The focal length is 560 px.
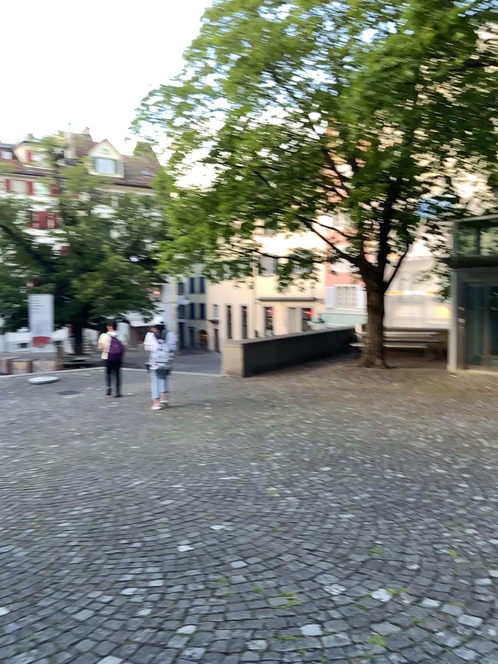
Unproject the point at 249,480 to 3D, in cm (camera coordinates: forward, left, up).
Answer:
(468, -1, -131)

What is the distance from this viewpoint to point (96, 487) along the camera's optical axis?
15.2 ft

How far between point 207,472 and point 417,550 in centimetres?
229

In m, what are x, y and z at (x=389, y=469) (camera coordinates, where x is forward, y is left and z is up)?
(4.74, -1.20, -1.24)

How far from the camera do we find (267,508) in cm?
394

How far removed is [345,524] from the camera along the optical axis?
356 cm

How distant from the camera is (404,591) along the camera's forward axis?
263 centimetres

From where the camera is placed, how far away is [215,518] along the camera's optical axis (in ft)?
12.4

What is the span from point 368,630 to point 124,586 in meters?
1.25

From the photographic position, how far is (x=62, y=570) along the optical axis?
10.1 ft

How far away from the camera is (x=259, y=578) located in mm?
2844

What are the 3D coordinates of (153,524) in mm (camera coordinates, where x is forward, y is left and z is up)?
(3730, 637, -1338)

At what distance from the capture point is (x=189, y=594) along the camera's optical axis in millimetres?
2719

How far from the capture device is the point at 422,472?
459cm
